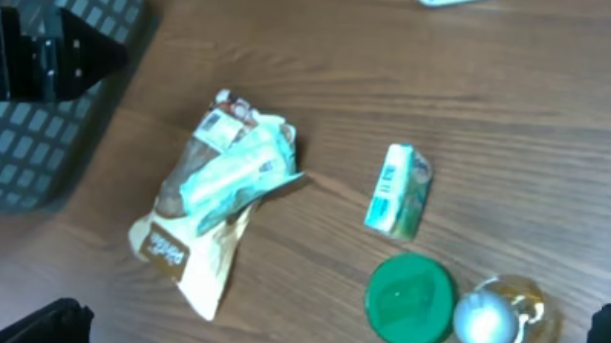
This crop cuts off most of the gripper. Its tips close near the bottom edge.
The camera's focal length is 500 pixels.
| the small yellow bottle near 507,317 horizontal offset from tool tip | Right 7.6 cm. |
| the green-lidded jar near 409,300 lateral offset from jaws | Right 3.8 cm. |
| the small yellow bottle near 507,317 ahead of fingertips along the approach axis | 11.5 cm. |
| camera range to the green-lidded jar near 409,300 | 34.5 cm. |
